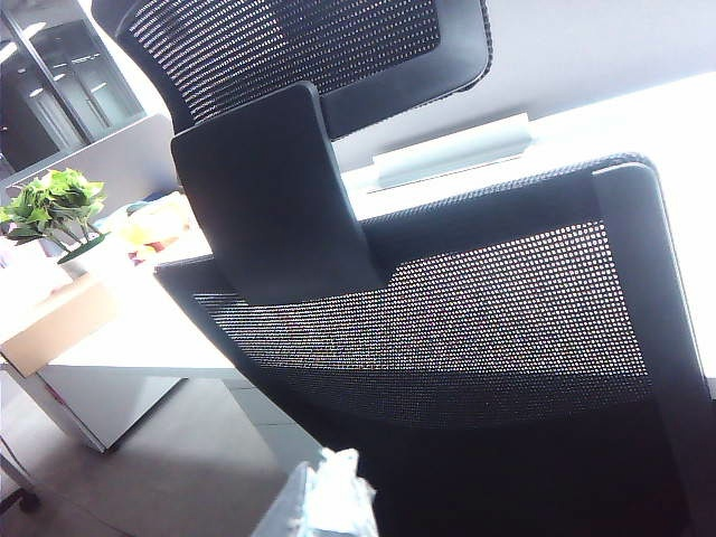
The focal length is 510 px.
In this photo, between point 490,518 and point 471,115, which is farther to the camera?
point 471,115

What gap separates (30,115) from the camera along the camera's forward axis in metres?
3.501

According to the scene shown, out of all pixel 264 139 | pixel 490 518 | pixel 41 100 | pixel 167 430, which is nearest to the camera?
pixel 264 139

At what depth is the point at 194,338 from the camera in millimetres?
865

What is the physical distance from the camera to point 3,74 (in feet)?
11.050

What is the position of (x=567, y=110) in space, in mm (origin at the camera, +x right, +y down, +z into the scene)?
(420, -324, 1057)

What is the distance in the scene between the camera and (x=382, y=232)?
1.099ft

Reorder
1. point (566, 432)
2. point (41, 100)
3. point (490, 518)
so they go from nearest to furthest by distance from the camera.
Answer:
point (566, 432) → point (490, 518) → point (41, 100)

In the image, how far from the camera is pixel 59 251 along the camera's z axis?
147.7 cm

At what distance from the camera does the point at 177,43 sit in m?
0.371

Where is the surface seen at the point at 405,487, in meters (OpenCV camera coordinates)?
(0.053, 0.282, 0.653)

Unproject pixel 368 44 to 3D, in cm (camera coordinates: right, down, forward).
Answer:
(0.3, -14.4, 33.0)

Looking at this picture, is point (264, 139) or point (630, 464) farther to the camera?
point (630, 464)

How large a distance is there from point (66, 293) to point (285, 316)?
931 mm

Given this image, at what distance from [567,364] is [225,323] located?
33.1 centimetres

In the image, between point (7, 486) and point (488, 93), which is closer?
point (488, 93)

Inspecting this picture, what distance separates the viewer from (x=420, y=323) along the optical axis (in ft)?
1.343

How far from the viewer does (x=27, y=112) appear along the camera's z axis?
3.491 m

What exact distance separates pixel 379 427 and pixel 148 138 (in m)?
1.602

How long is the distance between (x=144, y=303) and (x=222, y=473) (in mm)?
819

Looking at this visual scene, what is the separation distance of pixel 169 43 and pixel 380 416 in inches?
16.02

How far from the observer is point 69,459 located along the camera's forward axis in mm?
2130

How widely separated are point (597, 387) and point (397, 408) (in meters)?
0.203
